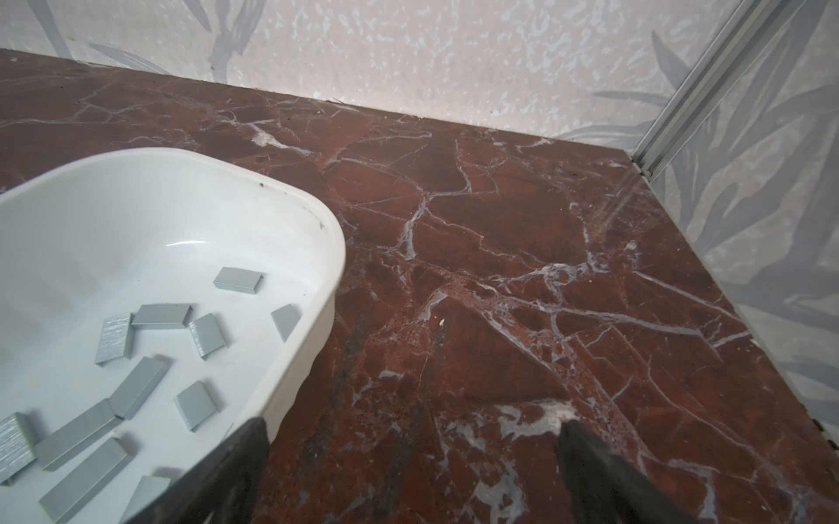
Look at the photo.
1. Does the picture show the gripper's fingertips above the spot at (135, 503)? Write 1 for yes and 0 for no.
1.
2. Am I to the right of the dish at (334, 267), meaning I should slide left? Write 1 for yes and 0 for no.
1
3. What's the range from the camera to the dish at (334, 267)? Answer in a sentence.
In camera coordinates, the dish at (334, 267) has a depth of 13.6 cm.
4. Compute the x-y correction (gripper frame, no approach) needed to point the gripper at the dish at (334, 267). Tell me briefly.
You'd move 3.2 cm left and 2.5 cm up.
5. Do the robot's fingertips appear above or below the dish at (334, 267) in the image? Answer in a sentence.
In the image, the robot's fingertips are below the dish at (334, 267).
